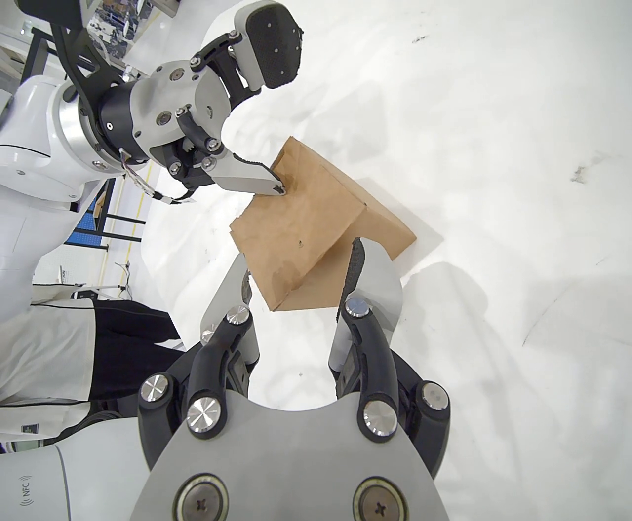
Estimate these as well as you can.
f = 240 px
point (457, 394) z-depth	0.136 metres
spatial distance point (148, 85) to point (152, 135)	0.044 metres
point (285, 288) distance from lens	0.133 metres
point (152, 135) distance from viewpoint	0.155 metres
